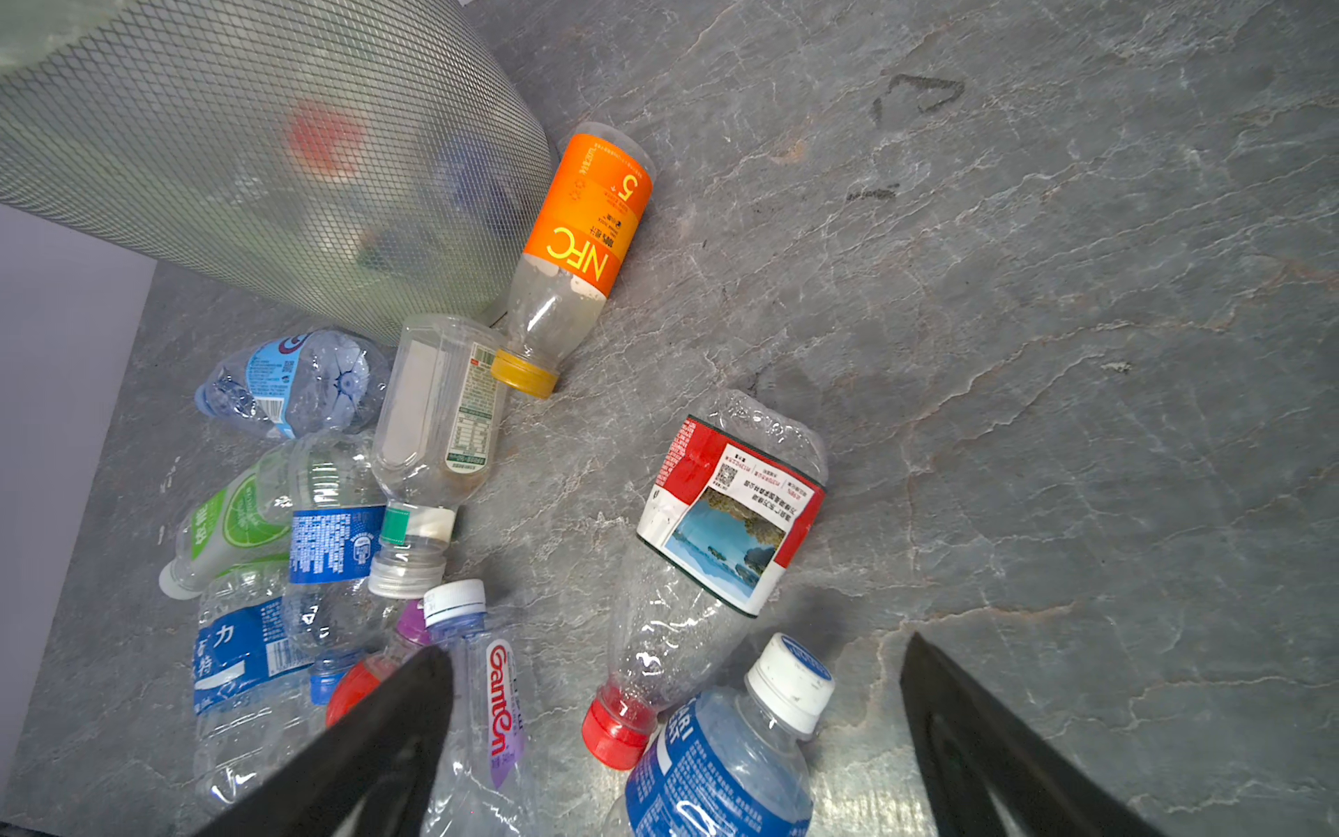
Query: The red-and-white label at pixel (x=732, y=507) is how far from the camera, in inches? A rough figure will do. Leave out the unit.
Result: 9
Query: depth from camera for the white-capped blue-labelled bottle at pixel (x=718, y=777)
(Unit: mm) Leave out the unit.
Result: 175
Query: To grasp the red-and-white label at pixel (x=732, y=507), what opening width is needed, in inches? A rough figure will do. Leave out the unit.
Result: 3
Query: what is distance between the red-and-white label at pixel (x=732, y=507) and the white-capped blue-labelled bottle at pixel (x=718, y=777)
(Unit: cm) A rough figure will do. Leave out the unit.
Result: 10
